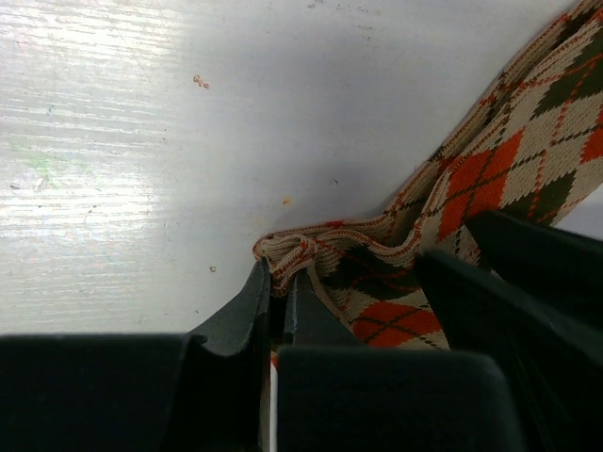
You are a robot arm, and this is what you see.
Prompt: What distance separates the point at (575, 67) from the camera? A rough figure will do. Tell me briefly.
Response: It's about 15 cm away.

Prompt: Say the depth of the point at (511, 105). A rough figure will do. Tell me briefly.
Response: Approximately 15 cm.

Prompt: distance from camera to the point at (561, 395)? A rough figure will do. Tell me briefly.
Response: 10 cm.

